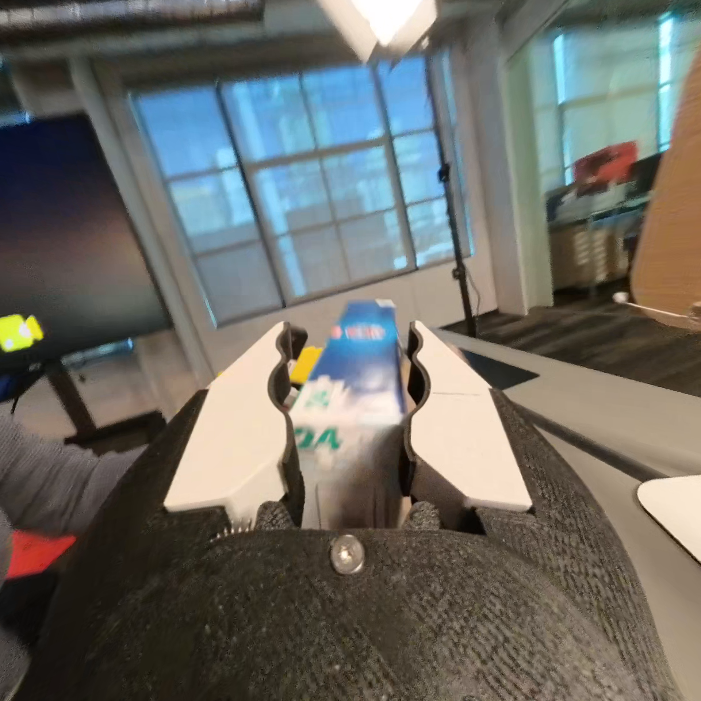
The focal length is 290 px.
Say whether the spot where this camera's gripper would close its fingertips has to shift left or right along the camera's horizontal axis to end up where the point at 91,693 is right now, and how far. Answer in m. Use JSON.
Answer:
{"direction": "left", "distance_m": 0.032}

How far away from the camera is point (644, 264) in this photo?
0.842 feet

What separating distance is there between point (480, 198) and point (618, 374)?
246.5cm

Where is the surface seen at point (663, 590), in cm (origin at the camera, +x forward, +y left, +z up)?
(19.8, -21.0, -16.1)

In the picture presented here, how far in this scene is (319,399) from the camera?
10.2 cm

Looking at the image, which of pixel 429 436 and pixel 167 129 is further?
pixel 167 129

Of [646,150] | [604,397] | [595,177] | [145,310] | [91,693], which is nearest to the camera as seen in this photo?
[91,693]

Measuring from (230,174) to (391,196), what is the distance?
163.6 cm

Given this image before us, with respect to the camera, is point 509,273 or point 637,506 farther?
point 509,273

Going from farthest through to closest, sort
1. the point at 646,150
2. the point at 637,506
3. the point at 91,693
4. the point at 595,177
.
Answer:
1. the point at 646,150
2. the point at 595,177
3. the point at 637,506
4. the point at 91,693

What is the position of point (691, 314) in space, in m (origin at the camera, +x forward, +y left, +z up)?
(0.206, -0.239, 0.025)

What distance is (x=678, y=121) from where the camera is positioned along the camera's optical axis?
234 mm

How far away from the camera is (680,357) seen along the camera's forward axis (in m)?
1.656

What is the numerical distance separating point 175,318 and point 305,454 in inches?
112.22

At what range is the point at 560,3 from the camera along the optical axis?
7.168 ft

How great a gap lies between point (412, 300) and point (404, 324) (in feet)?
0.931

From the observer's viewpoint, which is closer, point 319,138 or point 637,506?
point 637,506

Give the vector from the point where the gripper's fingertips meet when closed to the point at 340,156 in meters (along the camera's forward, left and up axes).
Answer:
(2.838, 0.102, 1.960)

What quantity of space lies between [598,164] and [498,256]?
130.3 centimetres

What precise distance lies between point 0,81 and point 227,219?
1.560 meters

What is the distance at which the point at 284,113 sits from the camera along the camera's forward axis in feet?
9.198

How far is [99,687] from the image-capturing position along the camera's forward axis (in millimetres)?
38

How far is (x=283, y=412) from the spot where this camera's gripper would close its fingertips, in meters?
0.078

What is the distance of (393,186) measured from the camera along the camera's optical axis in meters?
3.169

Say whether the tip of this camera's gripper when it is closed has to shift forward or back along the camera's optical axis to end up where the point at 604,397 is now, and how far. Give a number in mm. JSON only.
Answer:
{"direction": "forward", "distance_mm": 254}

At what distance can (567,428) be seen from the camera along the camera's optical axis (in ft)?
1.208

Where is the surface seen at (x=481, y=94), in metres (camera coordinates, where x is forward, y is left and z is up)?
(2.932, -1.301, 2.553)
